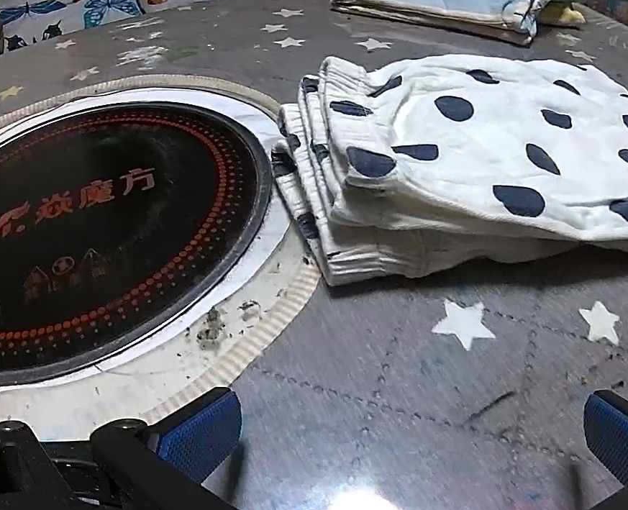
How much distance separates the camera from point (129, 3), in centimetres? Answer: 153.4 centimetres.
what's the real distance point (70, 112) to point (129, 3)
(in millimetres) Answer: 1429 millimetres.
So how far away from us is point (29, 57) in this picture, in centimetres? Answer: 46.5 centimetres.
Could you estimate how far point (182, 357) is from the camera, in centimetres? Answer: 19.6 centimetres.
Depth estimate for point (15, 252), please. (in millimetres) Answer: 251 millimetres.
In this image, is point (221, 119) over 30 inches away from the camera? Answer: No.
